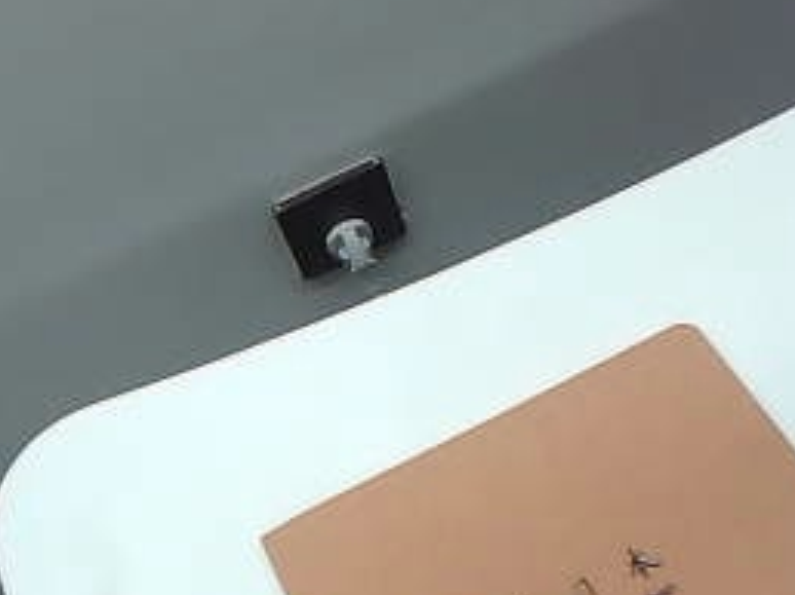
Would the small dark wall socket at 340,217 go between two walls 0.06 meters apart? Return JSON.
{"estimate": false}

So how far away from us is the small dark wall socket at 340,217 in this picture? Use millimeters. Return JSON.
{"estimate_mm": 1038}

